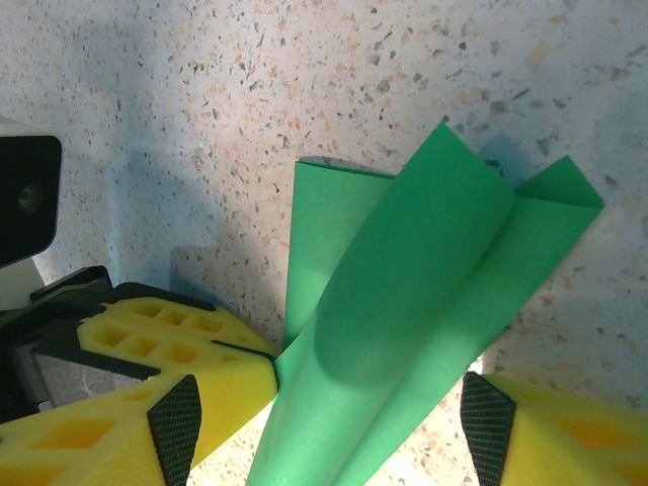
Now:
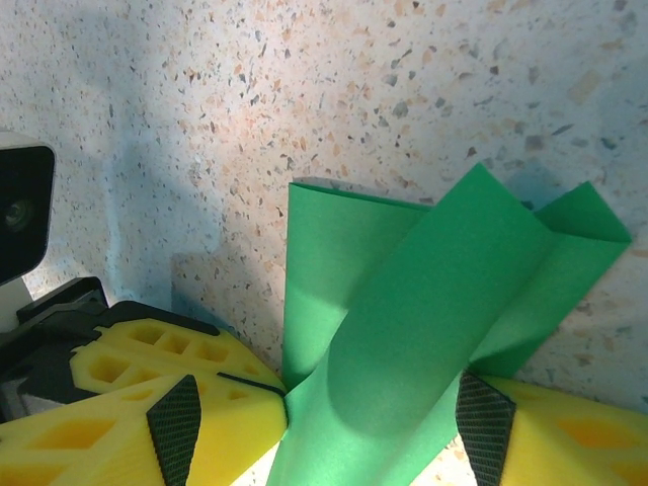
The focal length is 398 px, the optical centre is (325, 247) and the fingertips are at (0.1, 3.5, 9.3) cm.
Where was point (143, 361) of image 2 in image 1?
[143, 331]
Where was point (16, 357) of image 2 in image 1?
[29, 327]
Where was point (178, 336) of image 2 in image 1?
[177, 311]
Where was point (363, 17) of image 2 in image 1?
[350, 6]
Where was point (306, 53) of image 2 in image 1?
[299, 40]
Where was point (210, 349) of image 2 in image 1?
[206, 322]
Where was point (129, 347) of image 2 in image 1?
[131, 319]
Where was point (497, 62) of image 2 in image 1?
[465, 38]
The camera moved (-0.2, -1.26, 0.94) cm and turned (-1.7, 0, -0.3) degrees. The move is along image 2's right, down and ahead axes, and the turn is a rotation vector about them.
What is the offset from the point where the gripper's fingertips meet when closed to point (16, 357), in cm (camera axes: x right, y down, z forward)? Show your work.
Match in image 1: (29, 327)
Lens distortion: small
Corrected for the turn = (29, 327) rotated by (1.7, 0, 0.3) degrees = (30, 313)
Shift in y = 313 − 357 = -44 px
Pixels from centre = 313 − 247 = 66 px
Depth = (focal length × move down − pixels from centre × move ahead) / shift = (398 × (-1.26) − 66 × 0.94) / (-44) = (-501.48 − 62.04) / (-44) = -563.52 / (-44) = 12.8 cm
Right of the camera ≈ -10.1 cm
Down from the camera ≈ 3.6 cm
From the fingertips = (right, down, depth) − fingertips = (-10.1, 3.6, 12.8) − (0.1, 3.5, 9.3) = (-10.2, 0.1, 3.5) cm
Is that point where the fingertips would close? no
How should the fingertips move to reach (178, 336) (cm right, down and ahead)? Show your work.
Match in image 1: (177, 311)
Lens distortion: small
Corrected for the turn = (177, 311) rotated by (1.7, 0, 0.3) degrees = (177, 298)
Shift in y = 298 − 336 = -38 px
Pixels from centre = 298 − 247 = 51 px
Depth = (focal length × move down − pixels from centre × move ahead) / shift = (398 × (-1.26) − 51 × 0.94) / (-38) = (-501.48 − 47.94) / (-38) = -549.42 / (-38) = 14.5 cm
Right of the camera = (x − centre x) × depth / focal length = (178 − 325) × 14.5 / 398 = -5.4 cm
Down from the camera = (y − centre y) × depth / focal length = (336 − 247) × 14.5 / 398 = 3.2 cm
From the fingertips = (right, down, depth) − fingertips = (-5.4, 3.2, 14.5) − (0.1, 3.5, 9.3) = (-5.5, -0.3, 5.2) cm
Is that point where the fingertips would close? no
